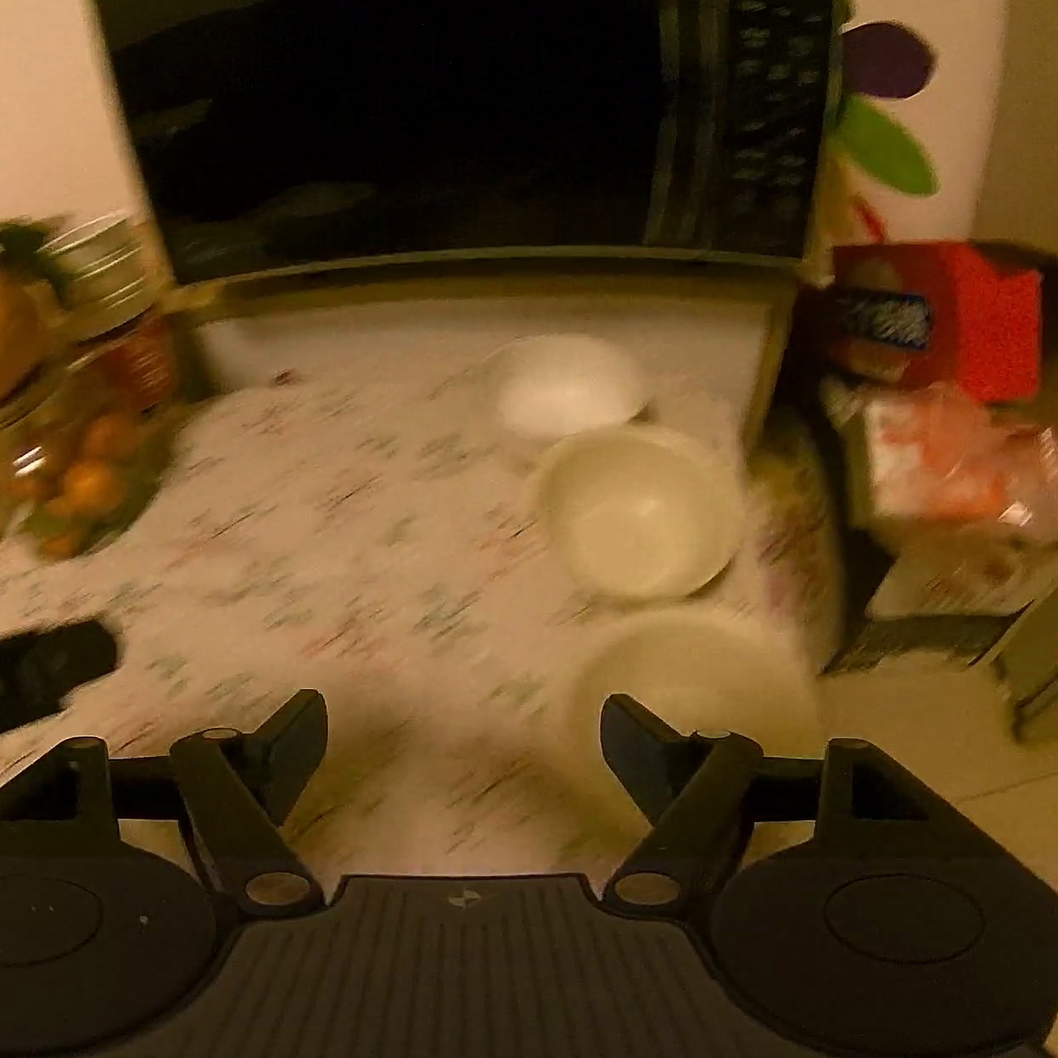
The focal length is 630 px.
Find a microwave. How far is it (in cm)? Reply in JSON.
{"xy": [314, 109], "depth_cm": 29.2}
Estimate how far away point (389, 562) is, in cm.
36.8
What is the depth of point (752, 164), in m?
0.299
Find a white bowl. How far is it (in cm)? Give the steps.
Location: (639, 508)
Opposite edges: (544, 521), (743, 503)
Size in the image = √((743 − 544)² + (521 − 503)²) = 200 px
Actual size ≈ 11.4 cm
Depth = focal length × actual size / size in the image = 630 × 11.4 / 200 = 35.9 cm
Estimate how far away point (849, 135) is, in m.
0.296
